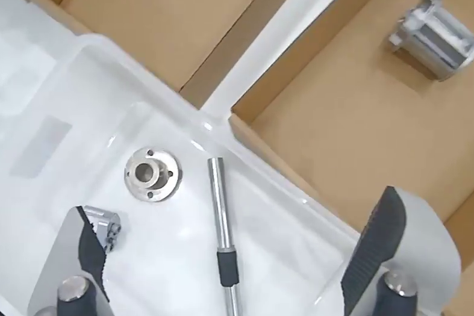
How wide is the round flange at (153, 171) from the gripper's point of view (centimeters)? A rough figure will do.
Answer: 5 cm wide.
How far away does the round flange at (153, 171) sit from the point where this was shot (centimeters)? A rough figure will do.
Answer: Roughly 29 cm.
